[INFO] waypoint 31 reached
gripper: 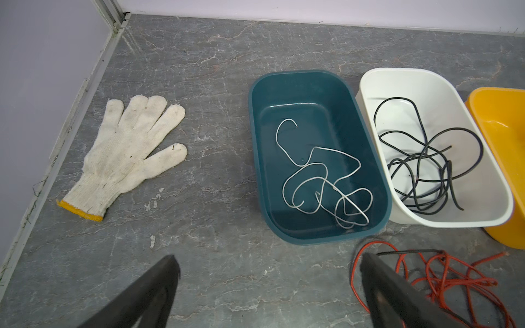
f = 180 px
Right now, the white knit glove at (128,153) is 304 mm from the gripper tips.
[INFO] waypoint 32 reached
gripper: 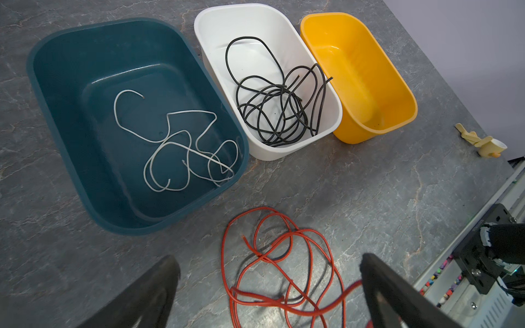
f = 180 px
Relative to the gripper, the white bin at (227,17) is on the left.
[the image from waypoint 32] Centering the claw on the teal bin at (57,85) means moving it 238 mm to the left and 66 mm up.
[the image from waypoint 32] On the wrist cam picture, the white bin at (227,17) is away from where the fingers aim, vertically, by 149 mm up.
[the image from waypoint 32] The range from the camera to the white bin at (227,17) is 299 mm.
